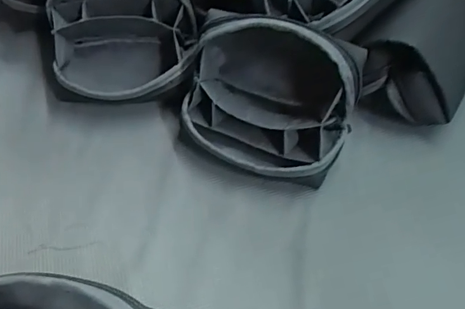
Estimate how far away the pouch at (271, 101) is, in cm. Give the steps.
Edge pixels: (192, 84), (350, 128)
True size ≈ 16.1 cm
Size in pixels = √((350 - 192)² + (128 - 84)²) = 164 px
Focal length ≈ 430 px
Depth = focal length · true size / size in pixels = 430 · 16.1 / 164 = 42.2 cm
